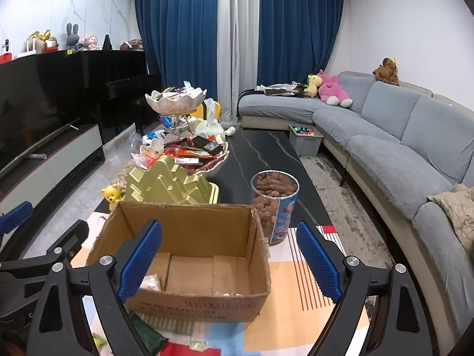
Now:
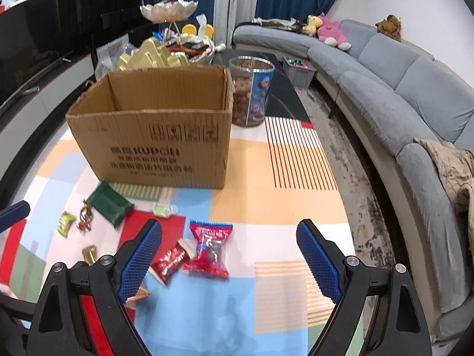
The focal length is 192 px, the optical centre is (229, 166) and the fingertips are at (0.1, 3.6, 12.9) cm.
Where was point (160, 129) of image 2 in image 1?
[196, 304]
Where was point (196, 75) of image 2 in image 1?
[220, 215]
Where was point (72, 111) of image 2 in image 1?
[88, 262]
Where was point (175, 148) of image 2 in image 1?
[211, 311]
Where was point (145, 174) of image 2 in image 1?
[177, 315]
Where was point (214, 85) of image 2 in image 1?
[240, 225]
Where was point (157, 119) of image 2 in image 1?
[194, 300]
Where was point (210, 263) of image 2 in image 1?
out of view
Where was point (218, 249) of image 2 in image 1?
out of view
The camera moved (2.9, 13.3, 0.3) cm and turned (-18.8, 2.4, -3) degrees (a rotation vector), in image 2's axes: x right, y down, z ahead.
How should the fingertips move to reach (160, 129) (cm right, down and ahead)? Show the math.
Same point in image 1: (196, 304)
Lens distortion: too large to triangulate
Depth by eye ≈ 21.1 cm
Right of the camera ≈ -8.1 cm
Down from the camera ≈ -4.2 cm
From the fingertips = (right, down, depth) − fingertips = (-8.1, -4.2, 21.1) − (0.1, 3.6, 12.9) = (-8.2, -7.8, 8.2) cm
If I closed now, would that point be between the fingertips? no
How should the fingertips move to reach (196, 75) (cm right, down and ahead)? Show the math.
Same point in image 1: (220, 215)
Lens distortion: too large to triangulate
Depth by eye ≈ 30.2 cm
Right of the camera ≈ -5.7 cm
Down from the camera ≈ -15.6 cm
From the fingertips = (right, down, depth) − fingertips = (-5.7, -15.6, 30.2) − (0.1, 3.6, 12.9) = (-5.8, -19.2, 17.3) cm
If I closed now, would that point be between the fingertips? no
